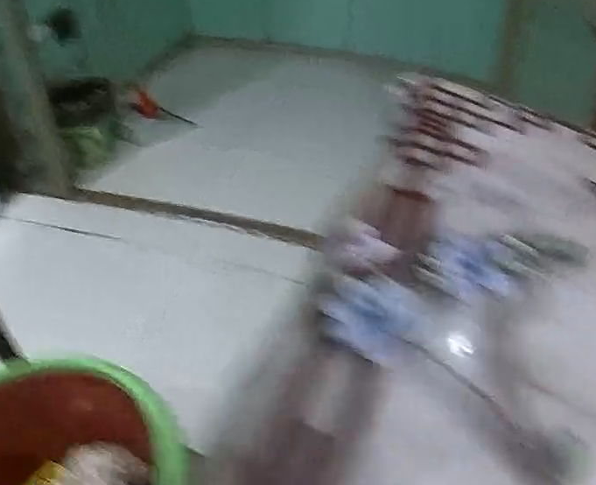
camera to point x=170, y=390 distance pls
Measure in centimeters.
112.8 centimeters.
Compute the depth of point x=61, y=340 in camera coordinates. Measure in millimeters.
1221 millimeters.
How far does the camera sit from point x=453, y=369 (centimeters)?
30.5 centimeters.
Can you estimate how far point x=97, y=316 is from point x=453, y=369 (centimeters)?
115.0 centimeters.
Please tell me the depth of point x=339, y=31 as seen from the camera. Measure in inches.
97.2 inches.
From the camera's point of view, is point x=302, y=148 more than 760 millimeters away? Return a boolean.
True
